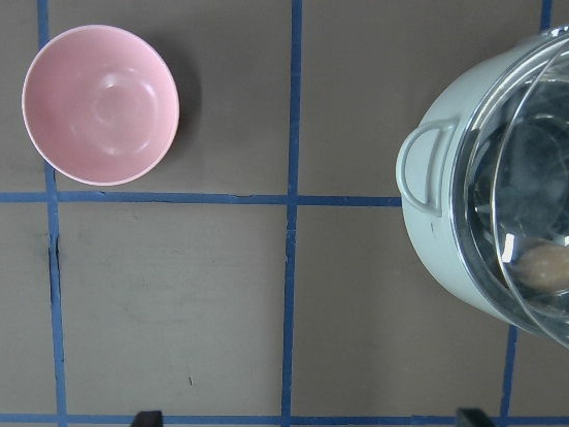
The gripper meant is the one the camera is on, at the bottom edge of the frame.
The Euclidean distance from the gripper fingertips to the tan egg @ (550, 267) is 36 cm.
The Euclidean distance from the gripper fingertips to the lid @ (544, 177) is 40 cm.
The Euclidean distance from the gripper fingertips to the pink bowl @ (99, 102) is 40 cm.
